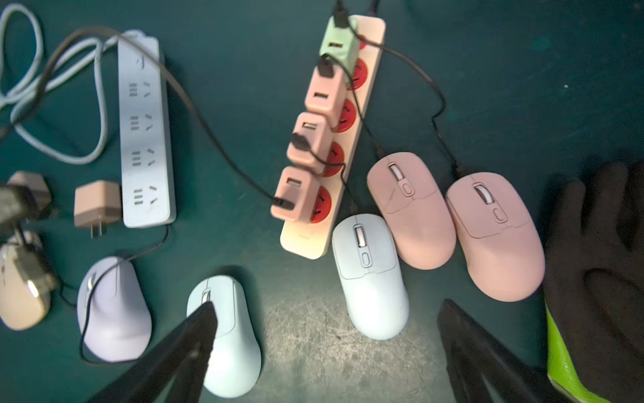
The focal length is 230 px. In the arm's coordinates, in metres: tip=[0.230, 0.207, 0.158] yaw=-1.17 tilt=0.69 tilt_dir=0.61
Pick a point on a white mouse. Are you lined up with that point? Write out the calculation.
White mouse: pixel (368, 275)
Spot straight below the gripper: (348, 278)
Gap right in the image ≈ 0.019 m
Gap up in the image ≈ 0.004 m
Image right, in the arm's axes = (cos(yaw), sin(yaw)) = (cos(-1.17), sin(-1.17)) = (0.390, -0.921)
Image up, in the arm's axes = (-sin(yaw), cos(yaw)) = (0.921, 0.390)
Move = gap right * image right + gap up * image up = 0.019 * (0.390, -0.921) + 0.004 * (0.921, 0.390) = (0.011, -0.016) m
Target = tip + move = (0.230, 0.207) + (0.011, -0.016) = (0.241, 0.191) m
Length of the move = sqrt(0.011^2 + (-0.016)^2) = 0.019 m
Lined up (within 0.02 m)? 0.019 < 0.02, so yes
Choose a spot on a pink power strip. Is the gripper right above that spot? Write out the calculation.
Pink power strip: pixel (304, 240)
Spot straight below the gripper: (348, 278)
Gap right in the image ≈ -0.044 m
Gap up in the image ≈ 0.032 m
Image right, in the arm's axes = (cos(yaw), sin(yaw)) = (cos(-1.17), sin(-1.17)) = (0.390, -0.921)
Image up, in the arm's axes = (-sin(yaw), cos(yaw)) = (0.921, 0.390)
Move = gap right * image right + gap up * image up = -0.044 * (0.390, -0.921) + 0.032 * (0.921, 0.390) = (0.012, 0.053) m
Target = tip + move = (0.230, 0.207) + (0.012, 0.053) = (0.242, 0.260) m
Length of the move = sqrt(0.012^2 + 0.053^2) = 0.054 m
Lined up (within 0.02 m)? 0.054 >= 0.02, so no
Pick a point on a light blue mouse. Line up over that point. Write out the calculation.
Light blue mouse: pixel (223, 335)
Spot straight below the gripper: (348, 278)
Gap right in the image ≈ -0.121 m
Gap up in the image ≈ -0.053 m
Image right, in the arm's axes = (cos(yaw), sin(yaw)) = (cos(-1.17), sin(-1.17)) = (0.390, -0.921)
Image up, in the arm's axes = (-sin(yaw), cos(yaw)) = (0.921, 0.390)
Move = gap right * image right + gap up * image up = -0.121 * (0.390, -0.921) + (-0.053) * (0.921, 0.390) = (-0.096, 0.091) m
Target = tip + move = (0.230, 0.207) + (-0.096, 0.091) = (0.134, 0.298) m
Length of the move = sqrt((-0.096)^2 + 0.091^2) = 0.132 m
Lined up before moving (within 0.02 m)? 0.132 >= 0.02, so no
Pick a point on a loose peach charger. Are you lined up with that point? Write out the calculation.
Loose peach charger: pixel (97, 203)
Spot straight below the gripper: (348, 278)
Gap right in the image ≈ -0.301 m
Gap up in the image ≈ 0.070 m
Image right, in the arm's axes = (cos(yaw), sin(yaw)) = (cos(-1.17), sin(-1.17)) = (0.390, -0.921)
Image up, in the arm's axes = (-sin(yaw), cos(yaw)) = (0.921, 0.390)
Move = gap right * image right + gap up * image up = -0.301 * (0.390, -0.921) + 0.070 * (0.921, 0.390) = (-0.053, 0.305) m
Target = tip + move = (0.230, 0.207) + (-0.053, 0.305) = (0.177, 0.512) m
Length of the move = sqrt((-0.053)^2 + 0.305^2) = 0.310 m
Lined up (within 0.02 m)? 0.310 >= 0.02, so no
